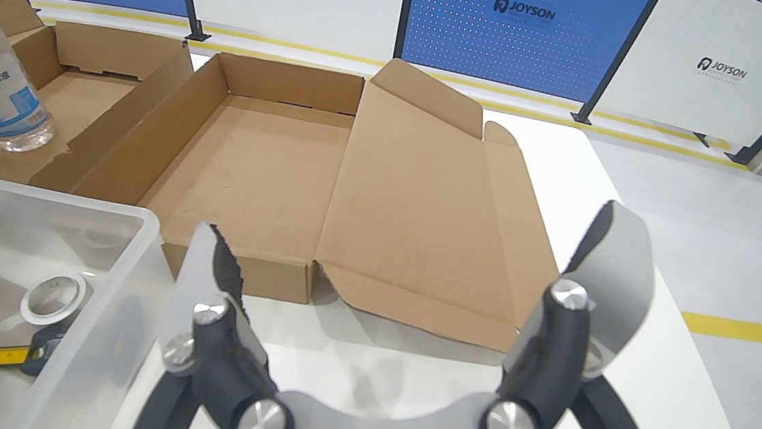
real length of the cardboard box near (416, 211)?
About 48.3cm
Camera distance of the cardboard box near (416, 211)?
About 34.5cm
